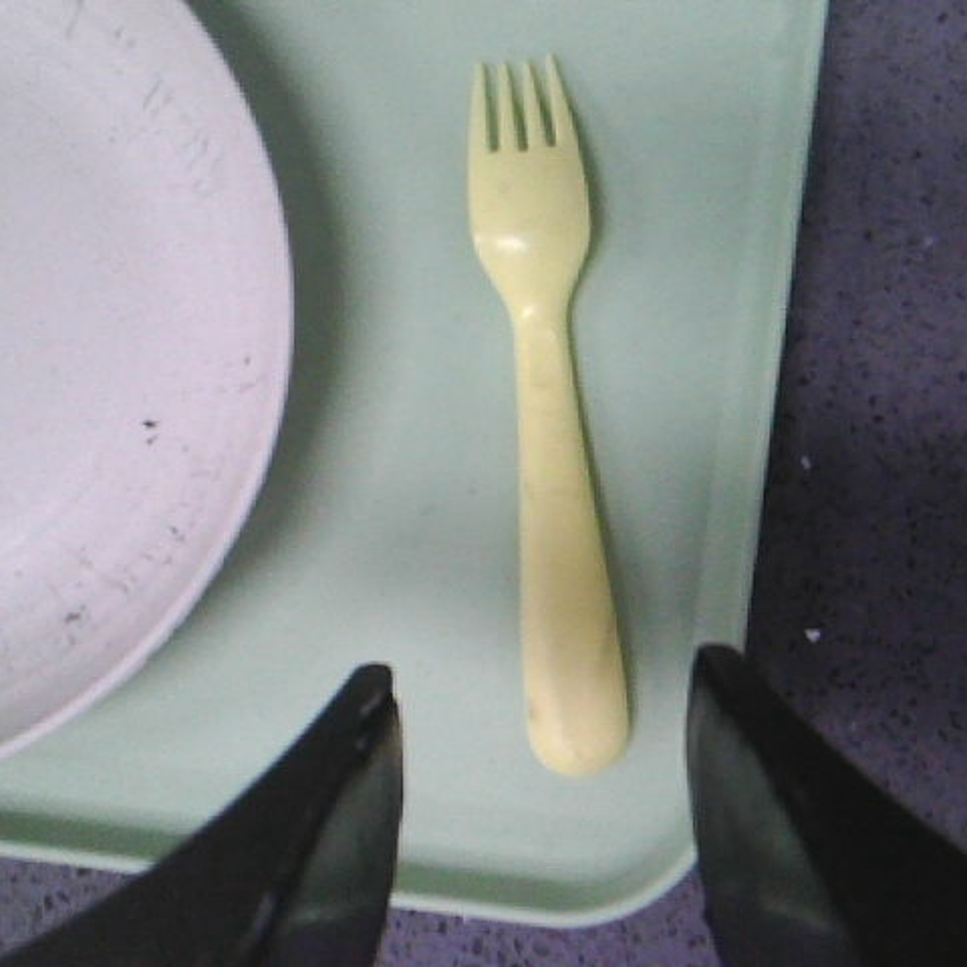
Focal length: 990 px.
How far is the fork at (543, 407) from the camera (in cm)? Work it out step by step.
Actual size ≈ 15.3 cm
Edge pixels: (519, 85), (572, 774)
Size in pixels = √((572 − 519)² + (774 − 85)²) = 691 px
Distance = focal length × actual size / size in pixels = 990 × 15.3 / 691 = 21.9 cm
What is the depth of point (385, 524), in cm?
22.2
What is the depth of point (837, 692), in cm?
22.2
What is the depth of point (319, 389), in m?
0.224
